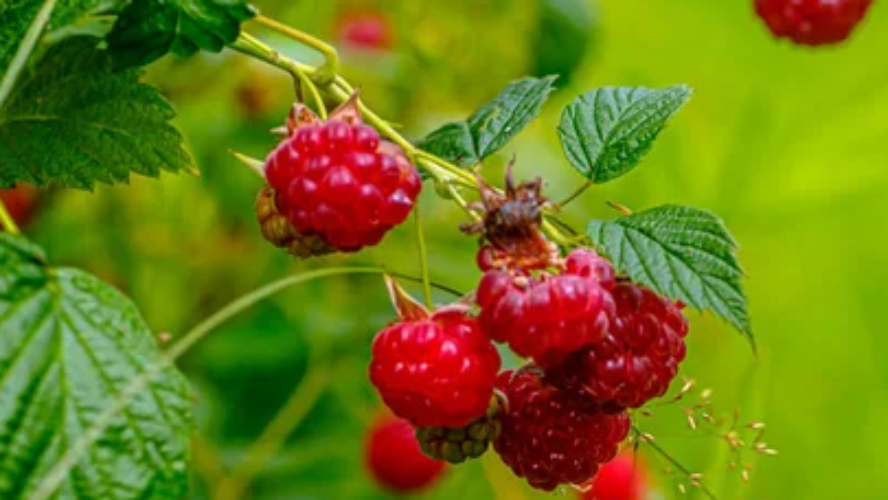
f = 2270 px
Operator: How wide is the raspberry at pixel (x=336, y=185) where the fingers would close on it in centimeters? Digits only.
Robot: 1.6
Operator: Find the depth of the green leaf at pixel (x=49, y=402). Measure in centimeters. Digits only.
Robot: 26.1
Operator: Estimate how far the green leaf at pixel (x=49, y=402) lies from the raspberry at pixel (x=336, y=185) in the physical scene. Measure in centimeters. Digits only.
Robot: 4.5
